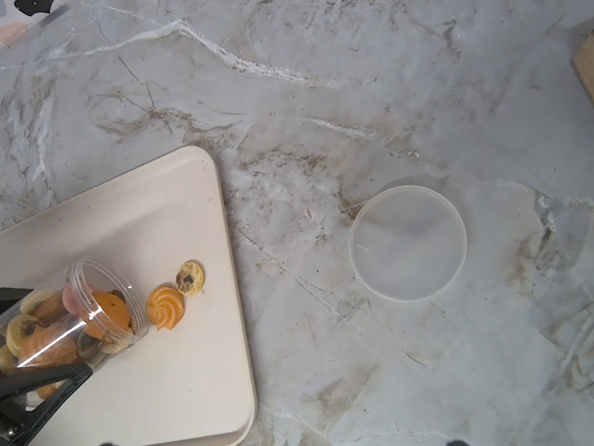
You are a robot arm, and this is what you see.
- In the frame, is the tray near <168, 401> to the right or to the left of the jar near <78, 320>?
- Right
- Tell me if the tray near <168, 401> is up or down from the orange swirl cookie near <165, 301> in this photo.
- Down
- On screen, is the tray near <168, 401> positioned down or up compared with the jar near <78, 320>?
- Down
